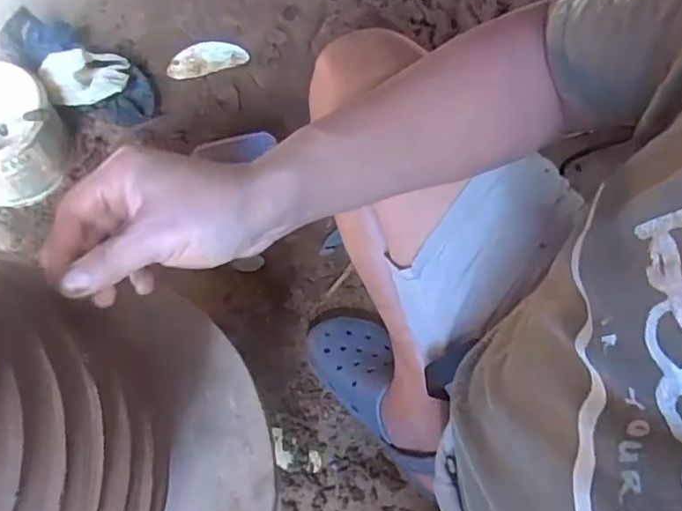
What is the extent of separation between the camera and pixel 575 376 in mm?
308

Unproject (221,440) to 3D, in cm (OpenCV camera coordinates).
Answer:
(-10.6, 16.4, 50.7)

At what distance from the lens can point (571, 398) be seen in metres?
0.305

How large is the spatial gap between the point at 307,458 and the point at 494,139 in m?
0.515

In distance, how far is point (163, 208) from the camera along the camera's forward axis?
1.042 ft

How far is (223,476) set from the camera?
497 mm

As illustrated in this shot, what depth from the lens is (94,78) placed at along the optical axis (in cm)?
83.3

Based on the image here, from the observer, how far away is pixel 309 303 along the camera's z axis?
83.5 centimetres

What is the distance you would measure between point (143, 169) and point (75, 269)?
0.071 m

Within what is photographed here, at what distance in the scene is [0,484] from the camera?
250 mm

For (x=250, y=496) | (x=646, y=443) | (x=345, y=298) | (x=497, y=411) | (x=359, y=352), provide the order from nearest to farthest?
1. (x=646, y=443)
2. (x=497, y=411)
3. (x=250, y=496)
4. (x=359, y=352)
5. (x=345, y=298)

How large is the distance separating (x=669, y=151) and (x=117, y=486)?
1.042 ft

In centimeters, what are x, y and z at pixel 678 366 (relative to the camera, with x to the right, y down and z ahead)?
(12.8, 4.2, 23.2)

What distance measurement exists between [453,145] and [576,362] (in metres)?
0.158

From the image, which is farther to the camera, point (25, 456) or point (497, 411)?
point (497, 411)

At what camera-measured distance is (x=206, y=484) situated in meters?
0.492

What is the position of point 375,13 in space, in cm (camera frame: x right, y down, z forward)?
(5.5, -39.1, 92.5)

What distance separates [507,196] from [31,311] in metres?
0.398

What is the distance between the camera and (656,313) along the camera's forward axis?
0.242 m

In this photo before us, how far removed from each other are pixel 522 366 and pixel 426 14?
0.676 meters

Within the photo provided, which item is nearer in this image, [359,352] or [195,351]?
[195,351]

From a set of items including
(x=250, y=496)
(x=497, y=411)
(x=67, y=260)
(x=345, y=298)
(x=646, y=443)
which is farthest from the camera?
(x=345, y=298)
